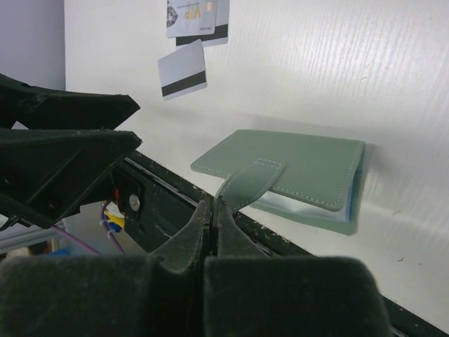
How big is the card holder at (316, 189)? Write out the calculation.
Real span ≈ 13.5 cm
Edges: (192, 164), (361, 188)
Apparent span = √((361 - 192)² + (188 - 164)²) = 171 px
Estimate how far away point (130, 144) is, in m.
0.189
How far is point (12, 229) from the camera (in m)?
0.616
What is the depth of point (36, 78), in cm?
60.0
